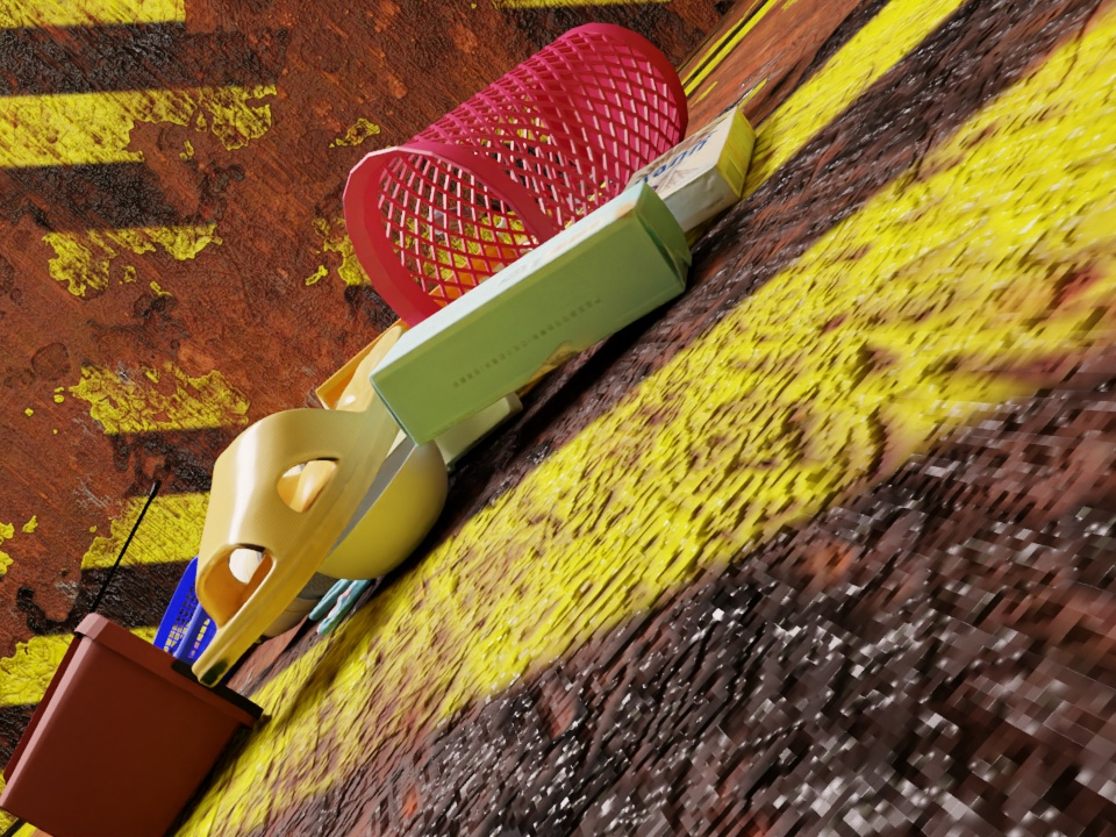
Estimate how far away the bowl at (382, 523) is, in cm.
62.7
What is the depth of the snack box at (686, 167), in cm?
64.8
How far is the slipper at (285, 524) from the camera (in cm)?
63.0
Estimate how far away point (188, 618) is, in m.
0.955
